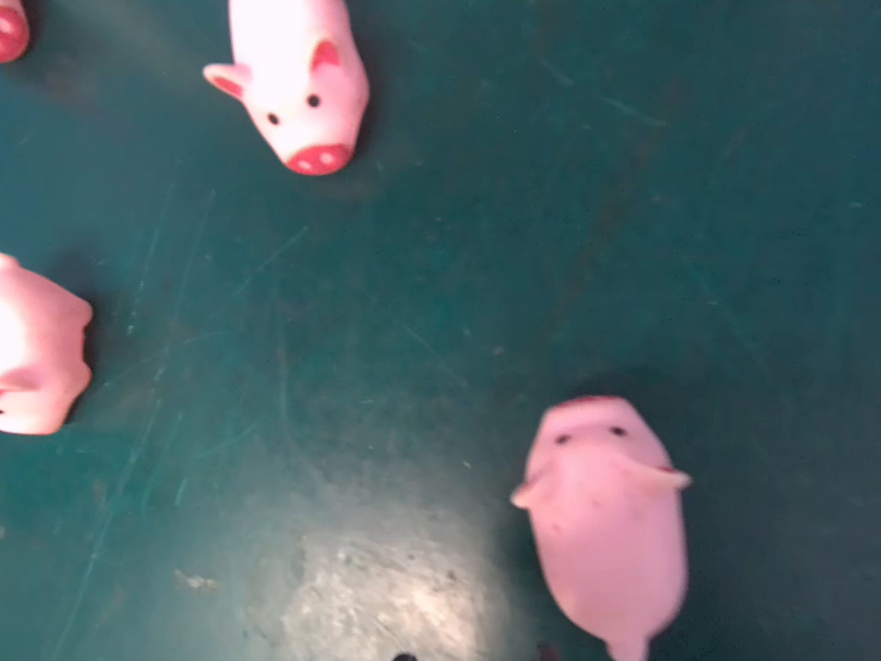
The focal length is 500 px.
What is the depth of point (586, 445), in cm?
10.1
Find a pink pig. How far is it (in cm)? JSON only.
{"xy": [295, 74], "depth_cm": 11.8}
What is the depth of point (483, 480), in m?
0.131
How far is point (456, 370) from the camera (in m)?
0.133
